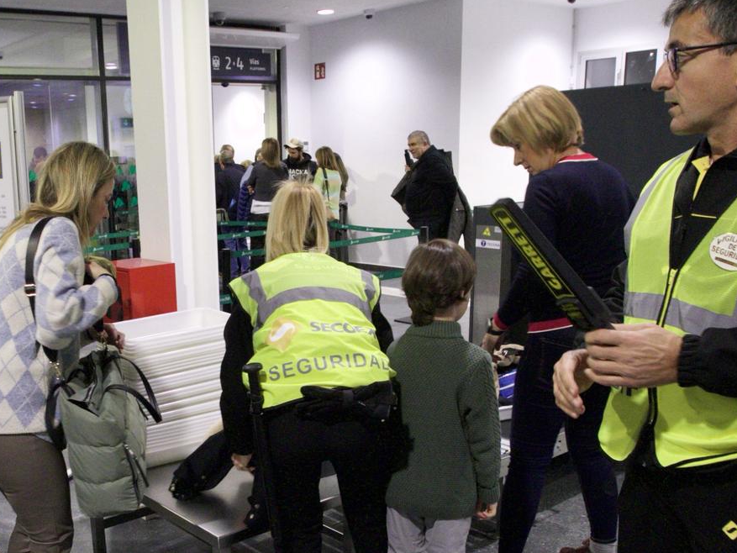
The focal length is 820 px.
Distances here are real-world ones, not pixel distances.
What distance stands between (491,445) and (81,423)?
1135mm

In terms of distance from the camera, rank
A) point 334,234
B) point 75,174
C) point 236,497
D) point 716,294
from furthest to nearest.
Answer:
point 334,234 > point 236,497 > point 75,174 > point 716,294

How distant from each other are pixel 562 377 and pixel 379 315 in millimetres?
942

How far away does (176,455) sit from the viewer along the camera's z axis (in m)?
2.79

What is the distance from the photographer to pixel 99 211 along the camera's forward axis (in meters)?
2.20

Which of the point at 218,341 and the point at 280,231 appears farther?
the point at 218,341

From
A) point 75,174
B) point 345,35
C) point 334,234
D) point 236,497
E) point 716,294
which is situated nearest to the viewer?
point 716,294

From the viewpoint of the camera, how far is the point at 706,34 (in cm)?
159

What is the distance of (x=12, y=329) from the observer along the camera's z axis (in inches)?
79.5

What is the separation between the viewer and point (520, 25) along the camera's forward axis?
12.2m

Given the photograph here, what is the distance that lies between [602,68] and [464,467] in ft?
38.7

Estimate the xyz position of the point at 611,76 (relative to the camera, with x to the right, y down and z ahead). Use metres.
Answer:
(3.32, -2.77, 13.07)

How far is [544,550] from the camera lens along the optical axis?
330 cm

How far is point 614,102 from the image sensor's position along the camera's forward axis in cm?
635

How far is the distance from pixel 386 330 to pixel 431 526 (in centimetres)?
60

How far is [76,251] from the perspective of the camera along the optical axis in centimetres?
203

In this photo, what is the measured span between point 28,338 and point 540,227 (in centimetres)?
162

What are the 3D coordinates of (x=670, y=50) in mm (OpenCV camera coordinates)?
(519, -393, 1666)

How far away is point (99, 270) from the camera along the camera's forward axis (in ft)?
7.24

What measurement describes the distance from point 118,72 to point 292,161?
3026mm

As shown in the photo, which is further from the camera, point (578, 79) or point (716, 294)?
point (578, 79)

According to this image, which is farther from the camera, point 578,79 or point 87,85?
point 578,79

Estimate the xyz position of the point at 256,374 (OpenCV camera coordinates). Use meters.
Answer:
(-0.30, 0.26, 2.14)
